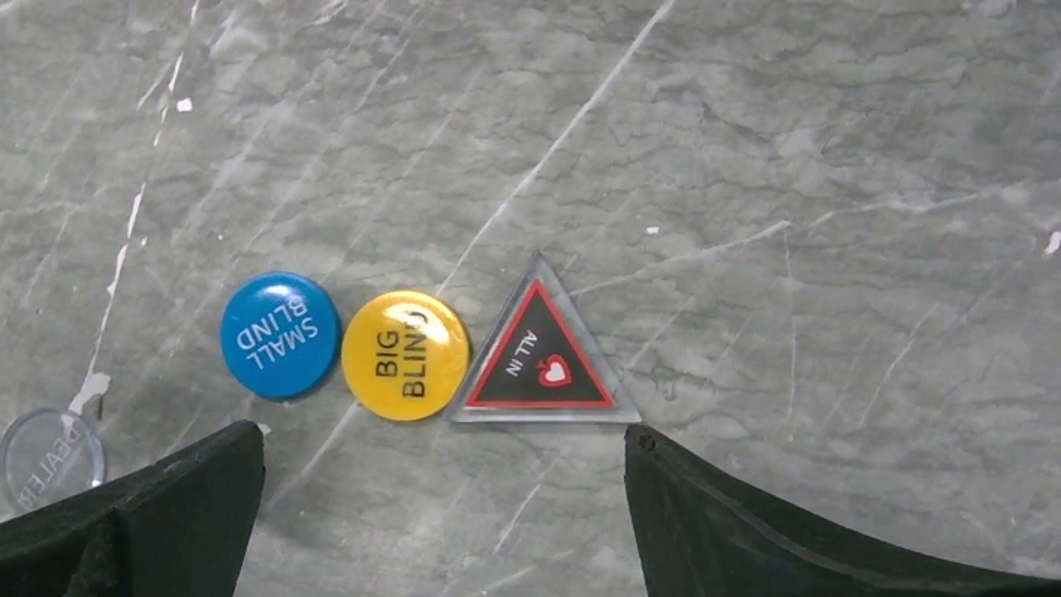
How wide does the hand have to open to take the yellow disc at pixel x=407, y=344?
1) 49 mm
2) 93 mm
1) 49 mm
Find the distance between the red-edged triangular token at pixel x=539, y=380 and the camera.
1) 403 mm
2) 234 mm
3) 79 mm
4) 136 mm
2) 234 mm
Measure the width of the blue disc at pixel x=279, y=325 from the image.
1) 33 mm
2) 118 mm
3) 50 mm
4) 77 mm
3) 50 mm
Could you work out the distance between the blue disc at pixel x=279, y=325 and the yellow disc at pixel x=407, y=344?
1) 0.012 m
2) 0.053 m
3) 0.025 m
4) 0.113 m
2) 0.053 m
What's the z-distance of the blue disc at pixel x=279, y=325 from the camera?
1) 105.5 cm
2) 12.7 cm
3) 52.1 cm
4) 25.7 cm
4) 25.7 cm
